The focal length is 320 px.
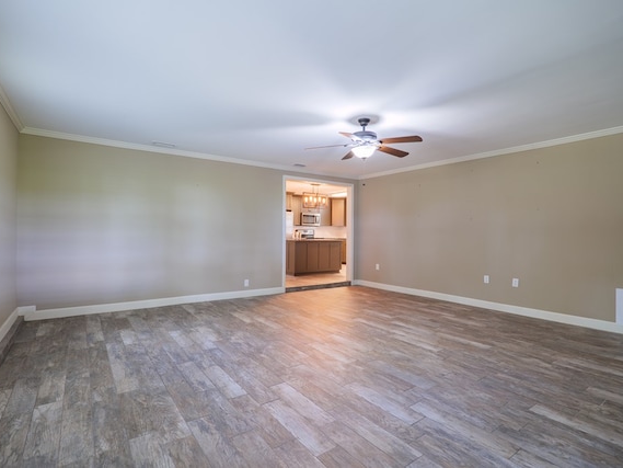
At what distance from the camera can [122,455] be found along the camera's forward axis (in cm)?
166

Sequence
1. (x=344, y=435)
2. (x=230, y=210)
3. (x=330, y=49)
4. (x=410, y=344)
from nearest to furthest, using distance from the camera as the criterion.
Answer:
(x=344, y=435) → (x=330, y=49) → (x=410, y=344) → (x=230, y=210)

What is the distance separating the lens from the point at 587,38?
2184mm

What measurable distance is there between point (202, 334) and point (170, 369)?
922 mm

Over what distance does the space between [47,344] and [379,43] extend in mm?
4152

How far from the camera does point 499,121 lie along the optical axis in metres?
3.71

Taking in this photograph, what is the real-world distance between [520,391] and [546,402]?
0.17 meters

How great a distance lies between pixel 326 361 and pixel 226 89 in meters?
2.68

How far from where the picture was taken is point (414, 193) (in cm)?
620

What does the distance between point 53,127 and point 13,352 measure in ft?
8.90

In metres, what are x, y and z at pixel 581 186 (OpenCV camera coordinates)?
(3.53, -0.62, 4.32)

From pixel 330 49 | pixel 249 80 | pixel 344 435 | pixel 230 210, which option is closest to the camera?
pixel 344 435

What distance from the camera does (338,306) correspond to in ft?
17.0

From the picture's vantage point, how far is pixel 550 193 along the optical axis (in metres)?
4.58

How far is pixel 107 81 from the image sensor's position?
272 cm

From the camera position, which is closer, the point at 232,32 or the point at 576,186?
the point at 232,32

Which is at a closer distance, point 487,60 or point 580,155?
point 487,60

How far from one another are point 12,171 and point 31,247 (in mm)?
970

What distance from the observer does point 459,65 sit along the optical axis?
2.48 meters

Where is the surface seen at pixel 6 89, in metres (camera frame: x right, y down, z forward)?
(-2.87, -1.36, 2.86)

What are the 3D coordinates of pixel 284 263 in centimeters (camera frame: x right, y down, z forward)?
(-55, 58, 622)

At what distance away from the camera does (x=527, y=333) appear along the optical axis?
3916 millimetres

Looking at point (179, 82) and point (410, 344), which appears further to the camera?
point (410, 344)
